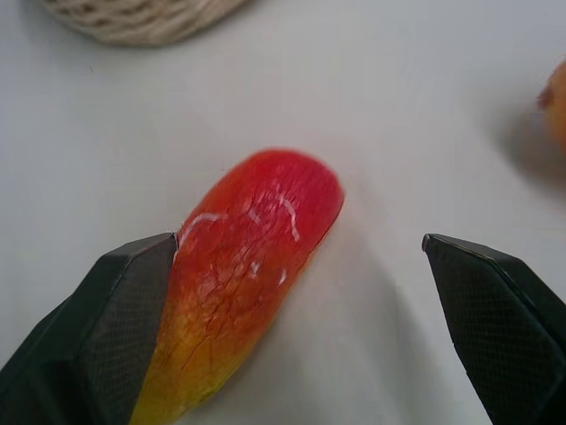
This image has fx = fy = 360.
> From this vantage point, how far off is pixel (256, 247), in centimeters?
12 centimeters
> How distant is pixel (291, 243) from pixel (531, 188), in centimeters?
11 centimeters
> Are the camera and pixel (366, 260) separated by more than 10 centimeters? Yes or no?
yes
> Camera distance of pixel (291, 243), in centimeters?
12 centimeters
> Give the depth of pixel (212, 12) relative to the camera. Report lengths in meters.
0.20 meters
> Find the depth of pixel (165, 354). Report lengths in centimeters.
10 centimeters
